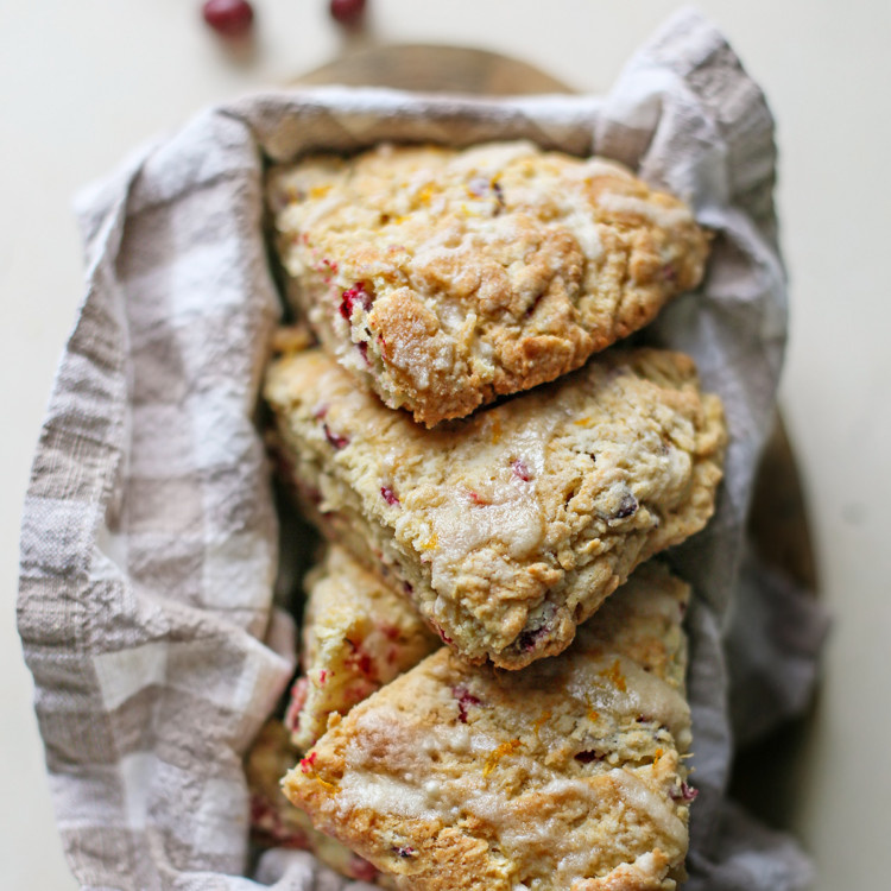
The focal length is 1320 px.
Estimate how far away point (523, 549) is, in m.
0.27
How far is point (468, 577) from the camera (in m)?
0.27
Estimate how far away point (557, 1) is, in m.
0.40
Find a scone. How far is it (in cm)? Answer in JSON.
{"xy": [507, 491], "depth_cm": 27.5}
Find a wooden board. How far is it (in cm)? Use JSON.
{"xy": [777, 461], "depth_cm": 38.0}
